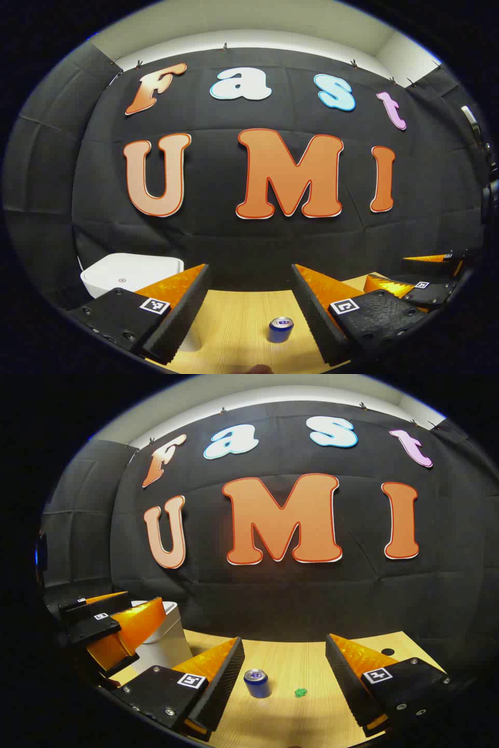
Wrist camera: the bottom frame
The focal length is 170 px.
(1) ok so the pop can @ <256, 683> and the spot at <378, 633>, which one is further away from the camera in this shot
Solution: The spot at <378, 633> lies farther out.
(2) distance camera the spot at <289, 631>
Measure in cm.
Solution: Maybe 58.1 centimeters.
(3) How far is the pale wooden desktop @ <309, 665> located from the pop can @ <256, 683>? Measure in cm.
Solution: Approximately 25.0 centimeters.
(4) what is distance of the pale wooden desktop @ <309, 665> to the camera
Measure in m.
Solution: Maybe 0.444 meters.
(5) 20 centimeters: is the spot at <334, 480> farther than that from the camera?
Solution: yes
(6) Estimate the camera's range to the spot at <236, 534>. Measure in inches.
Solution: About 21.3 inches.
